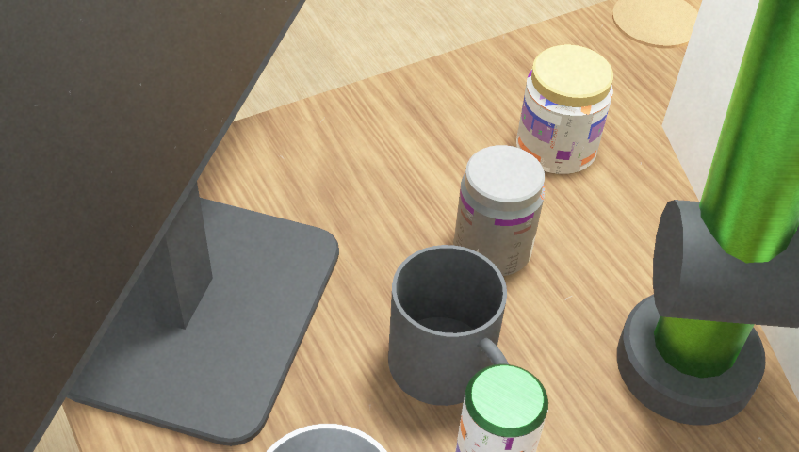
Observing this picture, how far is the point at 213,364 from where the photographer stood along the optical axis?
2.568 feet

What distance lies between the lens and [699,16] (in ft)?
2.928

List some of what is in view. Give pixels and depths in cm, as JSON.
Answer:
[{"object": "coaster", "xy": [656, 22], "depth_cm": 110.2}, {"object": "mug", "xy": [448, 306], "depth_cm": 81.7}]

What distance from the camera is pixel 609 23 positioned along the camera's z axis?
1105mm

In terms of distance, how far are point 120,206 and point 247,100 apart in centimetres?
141.3

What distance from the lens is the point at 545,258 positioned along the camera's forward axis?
34.63 inches

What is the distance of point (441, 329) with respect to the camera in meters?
0.821

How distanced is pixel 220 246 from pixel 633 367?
0.357 meters

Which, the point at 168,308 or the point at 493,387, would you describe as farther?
the point at 168,308

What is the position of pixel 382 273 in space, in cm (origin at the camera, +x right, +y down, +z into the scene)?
(-1.5, 4.1, 86.2)

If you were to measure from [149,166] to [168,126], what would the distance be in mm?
31

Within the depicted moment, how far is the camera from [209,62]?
27.22 inches

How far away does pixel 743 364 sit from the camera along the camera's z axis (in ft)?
2.533

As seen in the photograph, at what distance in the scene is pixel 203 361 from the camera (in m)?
0.785

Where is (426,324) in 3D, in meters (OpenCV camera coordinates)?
(0.022, 0.081, 0.823)

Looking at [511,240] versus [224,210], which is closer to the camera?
[511,240]

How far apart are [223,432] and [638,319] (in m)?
0.334

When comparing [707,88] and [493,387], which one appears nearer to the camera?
[493,387]
